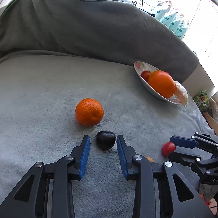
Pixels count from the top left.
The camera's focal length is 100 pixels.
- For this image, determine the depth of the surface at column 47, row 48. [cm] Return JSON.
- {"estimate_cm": 21.0}
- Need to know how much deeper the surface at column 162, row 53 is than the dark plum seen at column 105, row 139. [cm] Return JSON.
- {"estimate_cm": 18.0}
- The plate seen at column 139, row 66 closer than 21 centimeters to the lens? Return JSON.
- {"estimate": false}
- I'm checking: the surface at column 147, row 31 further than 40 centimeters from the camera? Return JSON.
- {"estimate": false}
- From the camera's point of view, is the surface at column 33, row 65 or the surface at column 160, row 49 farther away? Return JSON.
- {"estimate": "surface at column 160, row 49"}
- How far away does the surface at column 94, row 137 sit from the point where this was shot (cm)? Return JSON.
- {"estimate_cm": 12.9}
